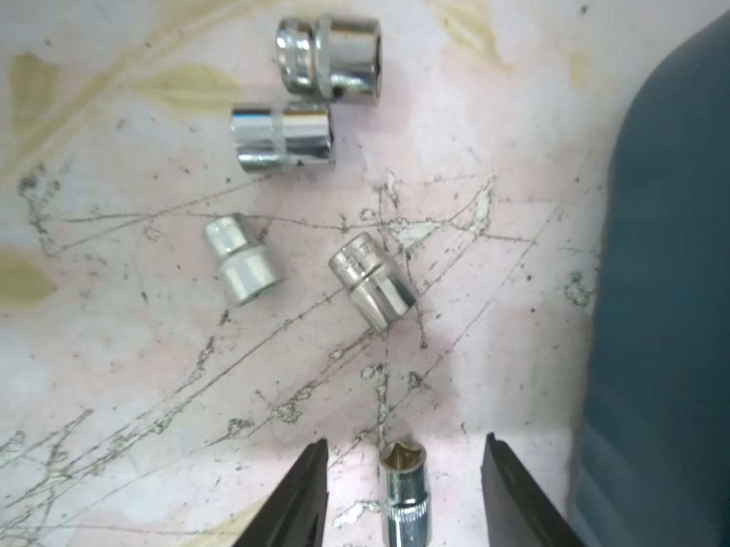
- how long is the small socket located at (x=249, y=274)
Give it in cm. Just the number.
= 2.3
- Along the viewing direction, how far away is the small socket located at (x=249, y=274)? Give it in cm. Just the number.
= 9.3
